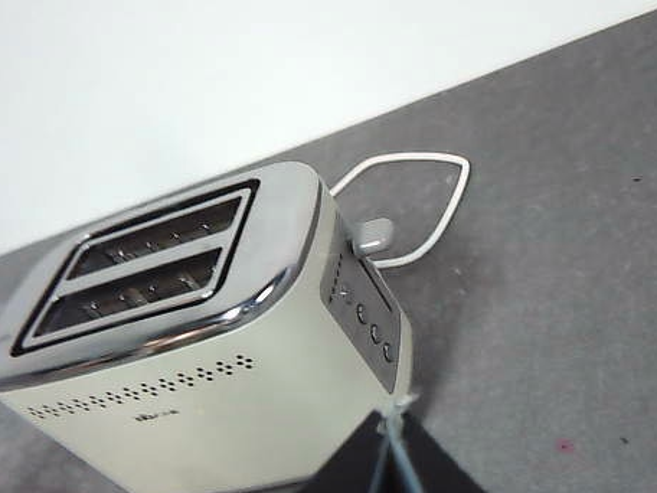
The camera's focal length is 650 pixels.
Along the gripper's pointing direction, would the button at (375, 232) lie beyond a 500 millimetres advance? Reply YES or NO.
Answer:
NO.
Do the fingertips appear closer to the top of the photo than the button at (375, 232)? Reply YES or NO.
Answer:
NO.
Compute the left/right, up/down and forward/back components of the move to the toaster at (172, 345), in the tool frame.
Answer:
126 millimetres to the left, 83 millimetres down, 212 millimetres forward.
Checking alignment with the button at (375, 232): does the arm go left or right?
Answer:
Left.
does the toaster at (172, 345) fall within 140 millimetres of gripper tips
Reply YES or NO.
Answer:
NO.
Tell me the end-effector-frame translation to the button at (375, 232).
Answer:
16 millimetres to the left, 42 millimetres down, 298 millimetres forward.
